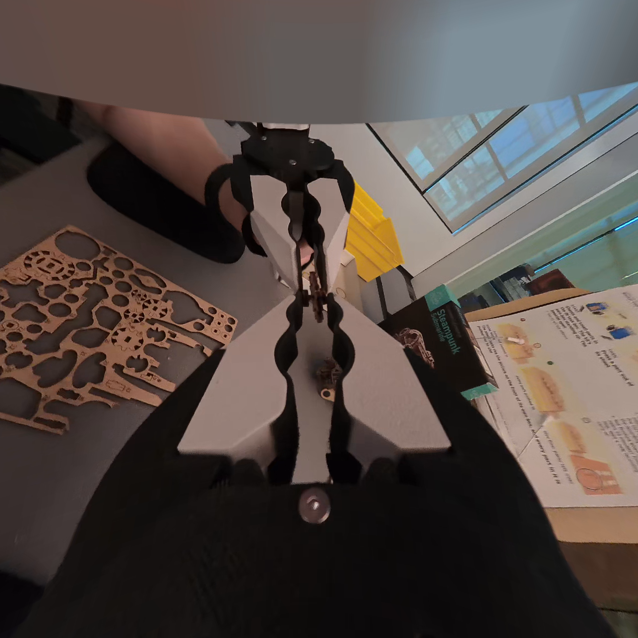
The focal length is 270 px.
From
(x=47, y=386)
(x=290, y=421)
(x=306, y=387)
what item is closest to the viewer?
(x=290, y=421)

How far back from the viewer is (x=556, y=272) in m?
3.257

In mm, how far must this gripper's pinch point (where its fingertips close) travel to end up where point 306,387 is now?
237

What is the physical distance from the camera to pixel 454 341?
415mm

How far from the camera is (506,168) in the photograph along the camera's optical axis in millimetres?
2794

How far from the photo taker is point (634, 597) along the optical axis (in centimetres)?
154.3

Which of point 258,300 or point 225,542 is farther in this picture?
point 258,300

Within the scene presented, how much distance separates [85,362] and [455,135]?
10.897ft

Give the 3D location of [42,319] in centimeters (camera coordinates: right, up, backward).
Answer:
(-21.3, 0.0, -20.6)

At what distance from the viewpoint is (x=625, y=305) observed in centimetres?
40.5

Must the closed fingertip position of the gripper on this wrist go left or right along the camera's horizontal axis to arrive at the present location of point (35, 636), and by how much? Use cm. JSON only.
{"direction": "left", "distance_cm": 4.0}

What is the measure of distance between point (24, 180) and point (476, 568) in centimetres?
39.5

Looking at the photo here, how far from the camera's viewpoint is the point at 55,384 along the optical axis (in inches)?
7.50

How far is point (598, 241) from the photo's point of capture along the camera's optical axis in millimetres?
3351

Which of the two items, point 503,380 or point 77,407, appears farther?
point 503,380

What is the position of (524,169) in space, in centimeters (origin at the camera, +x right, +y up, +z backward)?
(214.7, 156.0, -280.1)

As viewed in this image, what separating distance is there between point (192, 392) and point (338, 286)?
0.499m

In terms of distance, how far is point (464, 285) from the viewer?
3411 mm

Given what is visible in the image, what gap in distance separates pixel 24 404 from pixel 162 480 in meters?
0.203

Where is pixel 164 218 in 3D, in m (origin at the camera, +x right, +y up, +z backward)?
(-0.185, 0.121, -0.321)

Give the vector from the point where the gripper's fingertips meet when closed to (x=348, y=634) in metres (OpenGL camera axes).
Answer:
(0.006, -0.057, 0.116)

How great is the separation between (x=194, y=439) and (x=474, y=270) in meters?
3.798

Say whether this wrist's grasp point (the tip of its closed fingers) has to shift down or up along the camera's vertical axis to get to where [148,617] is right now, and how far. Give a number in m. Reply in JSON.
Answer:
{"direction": "down", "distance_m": 0.056}

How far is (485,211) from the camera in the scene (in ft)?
10.126

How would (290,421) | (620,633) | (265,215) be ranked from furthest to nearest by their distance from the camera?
(620,633)
(265,215)
(290,421)

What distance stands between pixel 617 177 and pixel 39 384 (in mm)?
3914
